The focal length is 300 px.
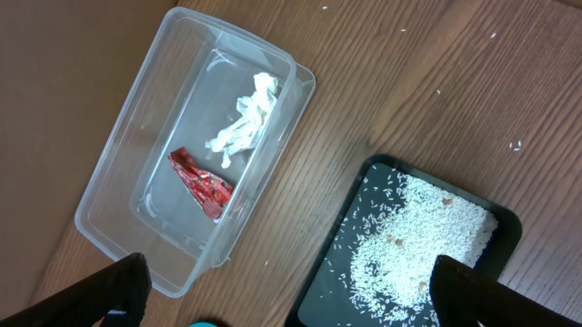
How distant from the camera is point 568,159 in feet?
1.142

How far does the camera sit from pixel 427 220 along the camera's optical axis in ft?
1.241

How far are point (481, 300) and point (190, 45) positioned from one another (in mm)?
442

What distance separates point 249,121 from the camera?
38.2cm

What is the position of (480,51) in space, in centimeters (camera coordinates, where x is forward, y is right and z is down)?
(37.5, 24.7, -14.2)

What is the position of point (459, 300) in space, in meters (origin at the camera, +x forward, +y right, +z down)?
(0.079, 0.047, 0.038)

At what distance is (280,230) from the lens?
0.428 meters

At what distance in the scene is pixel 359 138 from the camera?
40.7 centimetres

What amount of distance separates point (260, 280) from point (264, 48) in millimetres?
319

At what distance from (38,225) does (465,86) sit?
66.4 cm

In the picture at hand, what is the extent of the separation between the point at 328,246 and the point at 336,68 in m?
0.251

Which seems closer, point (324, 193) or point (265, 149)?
point (265, 149)

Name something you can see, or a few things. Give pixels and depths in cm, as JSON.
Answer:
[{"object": "tub", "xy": [119, 182], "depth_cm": 42.2}, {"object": "black tray", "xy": [336, 272], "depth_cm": 40.5}]

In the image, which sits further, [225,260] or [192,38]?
[225,260]

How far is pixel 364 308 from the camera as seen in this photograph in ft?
1.295

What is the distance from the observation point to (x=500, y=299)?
0.065 meters

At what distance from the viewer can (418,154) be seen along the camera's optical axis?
15.29 inches

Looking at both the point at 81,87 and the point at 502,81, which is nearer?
the point at 502,81
